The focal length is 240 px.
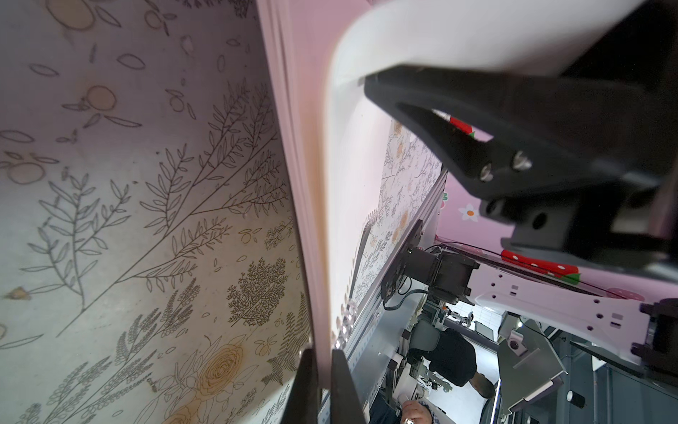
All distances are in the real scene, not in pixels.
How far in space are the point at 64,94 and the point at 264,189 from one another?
94 mm

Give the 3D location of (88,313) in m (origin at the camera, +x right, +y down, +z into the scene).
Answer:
(-0.104, 0.039, 0.094)

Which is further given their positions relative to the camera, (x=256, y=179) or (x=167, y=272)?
(x=256, y=179)

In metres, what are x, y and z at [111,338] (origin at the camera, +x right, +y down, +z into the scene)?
(-0.104, 0.054, 0.104)

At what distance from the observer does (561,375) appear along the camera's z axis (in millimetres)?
557

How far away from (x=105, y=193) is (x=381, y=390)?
0.989 meters

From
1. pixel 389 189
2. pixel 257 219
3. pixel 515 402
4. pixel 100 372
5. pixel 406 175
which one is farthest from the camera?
pixel 515 402

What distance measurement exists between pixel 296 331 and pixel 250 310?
0.268 feet

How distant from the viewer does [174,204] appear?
112mm

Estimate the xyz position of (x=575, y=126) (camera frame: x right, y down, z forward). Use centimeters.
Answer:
(6.3, -2.1, 6.7)

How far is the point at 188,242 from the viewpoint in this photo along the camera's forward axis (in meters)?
0.123

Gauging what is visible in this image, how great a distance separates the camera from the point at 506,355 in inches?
30.15

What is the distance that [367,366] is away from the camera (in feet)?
1.740

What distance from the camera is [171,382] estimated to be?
135mm

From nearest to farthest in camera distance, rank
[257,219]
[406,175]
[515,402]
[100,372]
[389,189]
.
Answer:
1. [100,372]
2. [257,219]
3. [389,189]
4. [406,175]
5. [515,402]

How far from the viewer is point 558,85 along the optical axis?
69 millimetres

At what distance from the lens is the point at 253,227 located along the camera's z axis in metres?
0.157

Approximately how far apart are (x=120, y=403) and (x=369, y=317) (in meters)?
0.376

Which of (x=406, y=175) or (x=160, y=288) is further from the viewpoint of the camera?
(x=406, y=175)

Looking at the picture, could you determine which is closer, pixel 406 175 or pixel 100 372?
pixel 100 372

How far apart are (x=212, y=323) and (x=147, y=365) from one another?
36mm

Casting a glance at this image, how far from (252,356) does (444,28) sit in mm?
224

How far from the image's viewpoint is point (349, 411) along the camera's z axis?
6.2 centimetres
